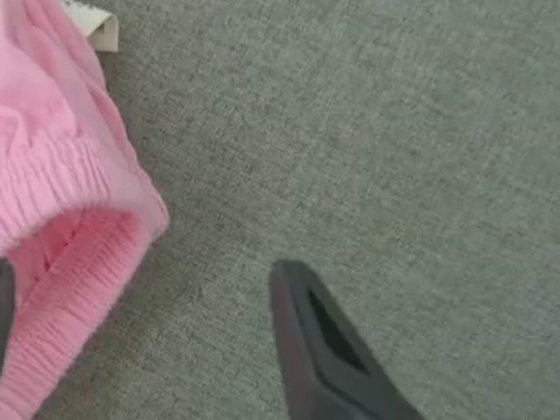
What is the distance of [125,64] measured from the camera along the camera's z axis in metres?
0.19

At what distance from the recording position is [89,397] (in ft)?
0.60

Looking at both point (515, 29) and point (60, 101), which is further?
point (515, 29)

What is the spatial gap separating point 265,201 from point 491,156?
0.207 feet

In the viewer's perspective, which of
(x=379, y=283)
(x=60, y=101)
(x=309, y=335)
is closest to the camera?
(x=309, y=335)

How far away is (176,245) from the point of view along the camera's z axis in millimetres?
187

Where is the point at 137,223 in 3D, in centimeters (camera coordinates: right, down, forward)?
(-3.5, 0.4, 16.4)

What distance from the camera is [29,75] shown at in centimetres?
14.6

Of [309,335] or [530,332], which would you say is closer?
[309,335]

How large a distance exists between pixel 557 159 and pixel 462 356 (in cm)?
6.0

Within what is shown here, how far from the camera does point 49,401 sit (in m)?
0.18

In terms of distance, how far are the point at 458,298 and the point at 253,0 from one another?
0.10m

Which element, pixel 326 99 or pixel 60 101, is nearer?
pixel 60 101

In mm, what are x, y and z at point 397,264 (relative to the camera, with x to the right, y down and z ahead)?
(31, 15, 194)

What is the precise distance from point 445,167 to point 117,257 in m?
0.09

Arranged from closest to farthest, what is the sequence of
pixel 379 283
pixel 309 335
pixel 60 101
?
pixel 309 335 < pixel 60 101 < pixel 379 283

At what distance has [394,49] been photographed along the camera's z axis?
0.654ft

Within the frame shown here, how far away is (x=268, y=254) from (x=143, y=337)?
4.2 cm

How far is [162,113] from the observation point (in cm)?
18.9

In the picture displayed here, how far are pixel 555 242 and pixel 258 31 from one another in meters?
0.10

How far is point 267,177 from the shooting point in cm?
19.1

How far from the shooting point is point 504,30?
0.671 ft

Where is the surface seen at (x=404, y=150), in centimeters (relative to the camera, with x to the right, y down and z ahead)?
(3.3, -1.7, 19.7)
